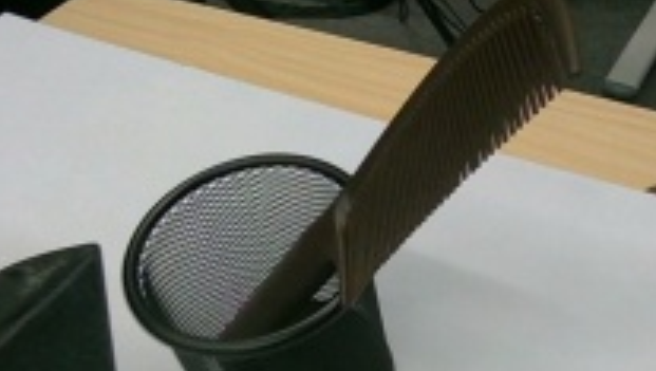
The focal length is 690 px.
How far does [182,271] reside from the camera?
27.6 cm

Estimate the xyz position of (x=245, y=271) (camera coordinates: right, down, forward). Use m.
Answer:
(-0.036, 0.038, 0.311)

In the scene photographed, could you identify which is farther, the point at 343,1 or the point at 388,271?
the point at 343,1

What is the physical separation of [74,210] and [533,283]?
26.5cm

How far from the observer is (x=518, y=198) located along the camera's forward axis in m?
0.366

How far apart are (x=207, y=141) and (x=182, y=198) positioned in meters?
0.182

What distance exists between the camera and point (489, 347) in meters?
0.304

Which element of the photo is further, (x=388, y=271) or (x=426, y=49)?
(x=426, y=49)

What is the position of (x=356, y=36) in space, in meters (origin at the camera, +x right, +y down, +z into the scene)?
(0.073, -0.360, 1.693)

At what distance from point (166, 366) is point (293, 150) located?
0.511 ft

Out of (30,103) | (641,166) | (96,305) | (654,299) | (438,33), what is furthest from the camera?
(438,33)

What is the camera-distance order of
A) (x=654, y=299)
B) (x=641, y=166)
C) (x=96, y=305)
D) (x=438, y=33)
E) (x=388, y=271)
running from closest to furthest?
(x=96, y=305), (x=654, y=299), (x=388, y=271), (x=641, y=166), (x=438, y=33)

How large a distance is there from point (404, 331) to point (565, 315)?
7.5 cm

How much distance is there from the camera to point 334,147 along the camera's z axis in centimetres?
42.2

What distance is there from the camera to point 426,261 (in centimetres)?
34.6

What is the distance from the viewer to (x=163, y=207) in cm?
26.2

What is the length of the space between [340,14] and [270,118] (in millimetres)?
1352

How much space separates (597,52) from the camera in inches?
59.77

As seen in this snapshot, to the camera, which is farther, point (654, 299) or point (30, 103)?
point (30, 103)

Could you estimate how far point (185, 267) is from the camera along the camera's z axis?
0.278m

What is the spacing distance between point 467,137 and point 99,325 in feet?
0.376

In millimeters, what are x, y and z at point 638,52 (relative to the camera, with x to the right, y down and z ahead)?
(661, -284, 1431)

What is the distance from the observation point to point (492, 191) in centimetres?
37.3
